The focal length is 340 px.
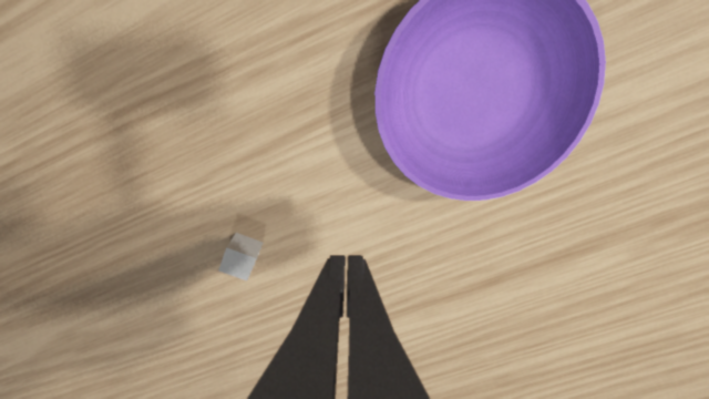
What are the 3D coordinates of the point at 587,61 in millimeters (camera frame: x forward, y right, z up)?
(180, 123, 73)

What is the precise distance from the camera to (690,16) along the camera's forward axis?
19.3cm

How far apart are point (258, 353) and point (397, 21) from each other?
10.94 inches

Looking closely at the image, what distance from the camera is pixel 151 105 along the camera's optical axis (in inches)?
8.36

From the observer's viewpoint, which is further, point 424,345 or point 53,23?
point 424,345

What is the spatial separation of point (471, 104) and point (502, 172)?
46mm

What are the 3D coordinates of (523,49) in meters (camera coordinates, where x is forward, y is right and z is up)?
(0.195, 0.096, 0.086)

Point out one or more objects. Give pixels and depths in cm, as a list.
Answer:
- cube (240, 256): 23.3 cm
- bowl (489, 92): 20.5 cm

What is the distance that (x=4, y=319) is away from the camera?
11.09 inches

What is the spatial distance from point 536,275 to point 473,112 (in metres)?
0.142

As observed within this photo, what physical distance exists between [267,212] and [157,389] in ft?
0.716

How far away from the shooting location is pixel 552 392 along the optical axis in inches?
12.52

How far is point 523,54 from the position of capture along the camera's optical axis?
19.6 cm

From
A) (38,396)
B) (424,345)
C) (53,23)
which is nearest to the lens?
(53,23)

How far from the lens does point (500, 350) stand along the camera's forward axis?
0.296 meters

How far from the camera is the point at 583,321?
0.283 metres

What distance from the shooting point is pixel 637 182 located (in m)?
0.233
